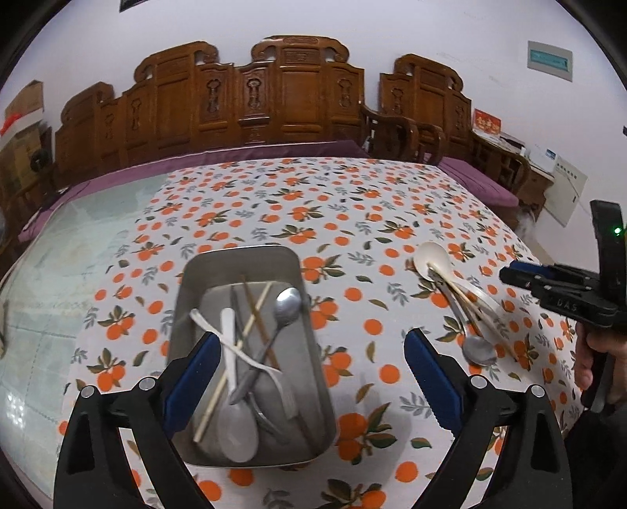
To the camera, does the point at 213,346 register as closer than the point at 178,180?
Yes

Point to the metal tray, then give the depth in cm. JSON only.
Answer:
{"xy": [305, 356], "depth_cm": 22.1}

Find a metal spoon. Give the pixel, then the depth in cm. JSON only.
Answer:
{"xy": [280, 325], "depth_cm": 24.2}

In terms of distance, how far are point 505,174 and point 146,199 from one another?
64.56 inches

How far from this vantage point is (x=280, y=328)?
24.0 centimetres

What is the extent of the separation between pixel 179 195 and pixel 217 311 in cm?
35.1

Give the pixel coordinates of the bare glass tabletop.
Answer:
(78,242)

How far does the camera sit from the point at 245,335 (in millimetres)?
230

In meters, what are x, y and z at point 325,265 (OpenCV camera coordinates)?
(0.017, -0.001, 0.316)

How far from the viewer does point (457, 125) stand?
1171 millimetres

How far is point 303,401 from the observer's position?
0.188 m

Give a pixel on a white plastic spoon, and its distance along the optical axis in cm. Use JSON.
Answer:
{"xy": [235, 414], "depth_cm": 15.5}

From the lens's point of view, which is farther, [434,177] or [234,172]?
[434,177]

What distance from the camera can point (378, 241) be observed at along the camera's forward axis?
1.185ft

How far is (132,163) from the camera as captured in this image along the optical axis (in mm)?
1011

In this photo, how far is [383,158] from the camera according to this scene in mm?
925

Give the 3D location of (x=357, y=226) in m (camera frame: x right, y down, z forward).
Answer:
(0.074, -0.065, 0.387)

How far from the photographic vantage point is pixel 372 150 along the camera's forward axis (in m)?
1.018

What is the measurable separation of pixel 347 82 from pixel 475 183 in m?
0.844

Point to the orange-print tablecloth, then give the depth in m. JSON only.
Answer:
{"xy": [274, 203], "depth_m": 0.431}

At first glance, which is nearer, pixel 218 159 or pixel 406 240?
pixel 406 240

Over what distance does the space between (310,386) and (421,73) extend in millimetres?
1633
